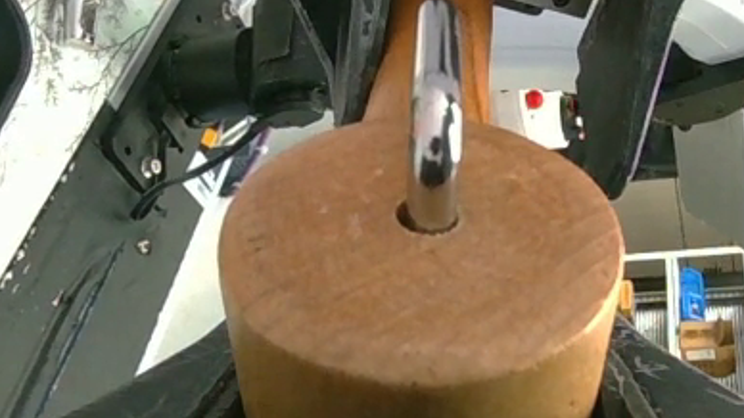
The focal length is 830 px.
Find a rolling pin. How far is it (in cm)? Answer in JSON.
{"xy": [418, 257], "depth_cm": 7.9}
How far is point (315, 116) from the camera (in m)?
0.549
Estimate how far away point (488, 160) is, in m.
0.093
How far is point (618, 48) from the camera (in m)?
0.215
